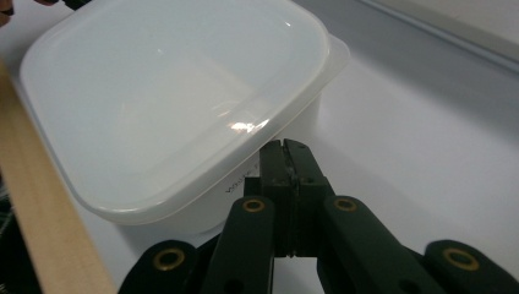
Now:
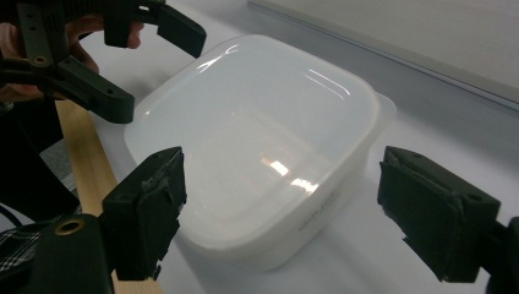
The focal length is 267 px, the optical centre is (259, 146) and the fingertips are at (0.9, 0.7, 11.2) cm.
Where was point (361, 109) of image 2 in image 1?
[310, 50]
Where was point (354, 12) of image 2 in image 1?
out of view
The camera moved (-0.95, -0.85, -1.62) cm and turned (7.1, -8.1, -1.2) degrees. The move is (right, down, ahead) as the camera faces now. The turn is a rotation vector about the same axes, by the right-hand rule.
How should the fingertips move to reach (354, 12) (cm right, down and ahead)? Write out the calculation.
In image 1: out of view, so can't triangulate
Depth by eye ≈ 24.4 cm
Right of the camera = (x - centre x) * depth / focal length = (354 - 259) * 24.4 / 267 = 8.7 cm
Down from the camera = (y - centre y) * depth / focal length = (12 - 146) * 24.4 / 267 = -12.2 cm
From the fingertips = (right, down, depth) - fingertips = (8.7, -12.2, 24.4) - (0.9, 0.7, 11.2) = (7.8, -12.9, 13.2) cm
Is that point where the fingertips would close? no
